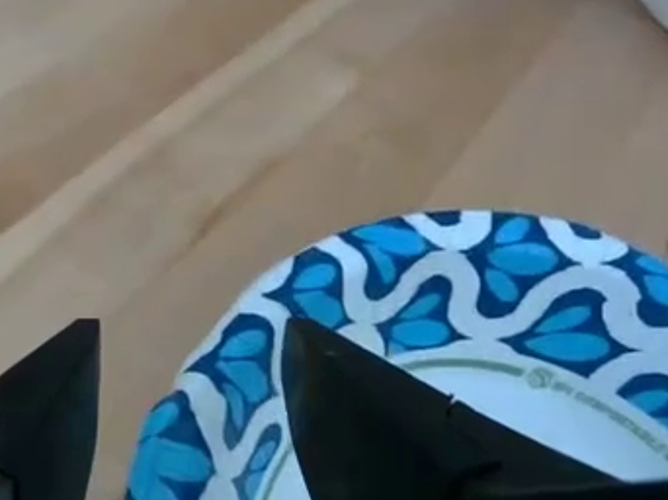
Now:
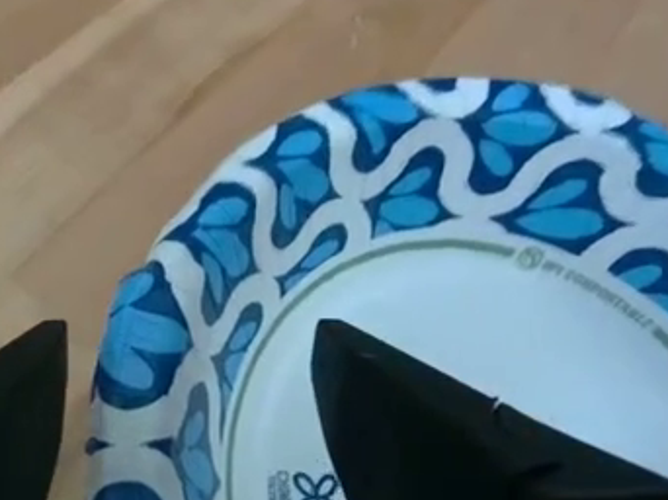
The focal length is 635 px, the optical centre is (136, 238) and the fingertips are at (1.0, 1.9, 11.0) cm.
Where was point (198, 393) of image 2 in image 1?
out of view
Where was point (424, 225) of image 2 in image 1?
[436, 345]
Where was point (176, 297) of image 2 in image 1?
[200, 426]
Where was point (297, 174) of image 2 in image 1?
[313, 305]
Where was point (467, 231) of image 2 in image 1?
[478, 351]
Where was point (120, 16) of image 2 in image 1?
[145, 138]
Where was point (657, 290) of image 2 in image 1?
[666, 414]
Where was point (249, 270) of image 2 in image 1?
[268, 394]
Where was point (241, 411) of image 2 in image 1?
out of view
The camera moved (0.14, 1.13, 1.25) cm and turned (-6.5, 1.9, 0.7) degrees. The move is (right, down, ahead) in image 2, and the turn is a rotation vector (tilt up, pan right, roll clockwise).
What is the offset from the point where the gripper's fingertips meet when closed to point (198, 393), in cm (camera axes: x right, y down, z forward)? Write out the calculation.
Match in image 1: out of view, so can't triangulate
Estimated depth ~ 11.6 cm
Right of the camera = (x - centre x) * depth / focal length = (198 - 136) * 11.6 / 635 = 1.1 cm
Down from the camera = (y - centre y) * depth / focal length = (393 - 238) * 11.6 / 635 = 2.8 cm
From the fingertips = (right, down, depth) - fingertips = (1.1, 2.8, 11.6) - (1.0, 1.9, 11.0) = (0.1, 0.9, 0.6) cm
Is that point where the fingertips would close? maybe
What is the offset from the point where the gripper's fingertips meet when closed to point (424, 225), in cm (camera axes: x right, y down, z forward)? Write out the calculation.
Match in image 1: (436, 345)
Lens distortion: small
Corrected for the turn = (436, 345) rotated by (6.5, -1.9, -0.7) degrees = (408, 268)
Parallax in y = 268 - 225 = 43 px
Pixels from centre = 268 - 238 = 30 px
Depth = (focal length * move down - pixels from centre * move ahead) / parallax = (635 * 1.13 - 30 * 1.25) / 43 = (717.55 - 37.5) / 43 = 680.05 / 43 = 15.8 cm
Right of the camera = (x - centre x) * depth / focal length = (424 - 136) * 15.8 / 635 = 7.2 cm
Down from the camera = (y - centre y) * depth / focal length = (225 - 238) * 15.8 / 635 = -0.3 cm
From the fingertips = (right, down, depth) - fingertips = (7.2, -0.3, 15.8) - (1.0, 1.9, 11.0) = (6.2, -2.2, 4.8) cm
Is that point where the fingertips would close? no
